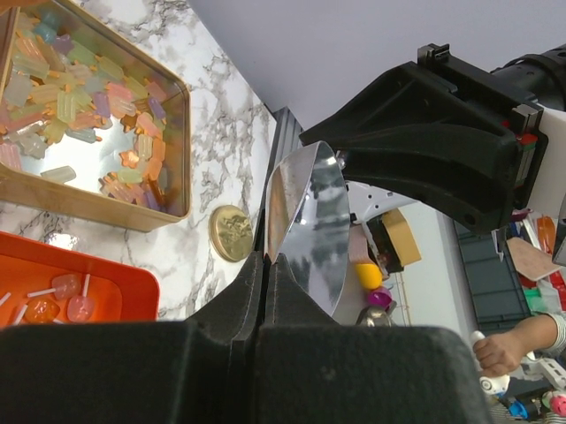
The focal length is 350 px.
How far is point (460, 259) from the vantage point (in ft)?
7.373

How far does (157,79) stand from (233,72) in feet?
0.840

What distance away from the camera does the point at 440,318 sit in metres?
2.107

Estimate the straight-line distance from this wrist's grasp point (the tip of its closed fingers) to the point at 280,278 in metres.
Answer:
0.041

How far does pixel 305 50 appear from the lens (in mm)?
671

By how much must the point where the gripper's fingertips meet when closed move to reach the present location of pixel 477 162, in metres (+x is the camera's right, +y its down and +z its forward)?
(0.101, -0.045, 0.020)

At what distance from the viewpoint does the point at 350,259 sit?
0.836m

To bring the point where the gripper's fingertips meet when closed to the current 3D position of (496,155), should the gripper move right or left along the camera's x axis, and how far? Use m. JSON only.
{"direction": "right", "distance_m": 0.104}

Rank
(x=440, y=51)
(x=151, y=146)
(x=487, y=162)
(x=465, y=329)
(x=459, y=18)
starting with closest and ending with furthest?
(x=487, y=162), (x=440, y=51), (x=151, y=146), (x=459, y=18), (x=465, y=329)

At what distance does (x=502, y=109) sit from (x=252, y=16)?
22.55 inches

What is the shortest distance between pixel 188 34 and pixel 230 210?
0.296 metres

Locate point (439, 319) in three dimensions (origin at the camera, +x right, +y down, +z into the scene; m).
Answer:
(0.943, 0.633, 2.112)

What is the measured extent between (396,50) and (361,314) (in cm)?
57.5

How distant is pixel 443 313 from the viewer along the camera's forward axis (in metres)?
2.121

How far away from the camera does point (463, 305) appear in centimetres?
209.3

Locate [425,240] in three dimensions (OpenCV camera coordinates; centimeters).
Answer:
(98.8, 17.2, 243.0)

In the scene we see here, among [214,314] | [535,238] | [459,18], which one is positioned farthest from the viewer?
[535,238]

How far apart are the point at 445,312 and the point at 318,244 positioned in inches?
89.20

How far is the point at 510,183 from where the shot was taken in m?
0.174

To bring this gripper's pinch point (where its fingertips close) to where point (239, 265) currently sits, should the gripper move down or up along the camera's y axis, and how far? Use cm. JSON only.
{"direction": "down", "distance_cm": 5.4}

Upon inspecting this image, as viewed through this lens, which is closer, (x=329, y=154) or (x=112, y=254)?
(x=329, y=154)

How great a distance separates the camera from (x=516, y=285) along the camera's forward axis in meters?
2.010

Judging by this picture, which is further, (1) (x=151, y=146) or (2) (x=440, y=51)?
(1) (x=151, y=146)

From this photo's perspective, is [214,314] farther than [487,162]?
No

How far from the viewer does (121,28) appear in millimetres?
431

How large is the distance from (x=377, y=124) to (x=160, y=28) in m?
0.427

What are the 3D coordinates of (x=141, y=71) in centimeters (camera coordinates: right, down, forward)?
(-16.6, -16.8, 39.8)
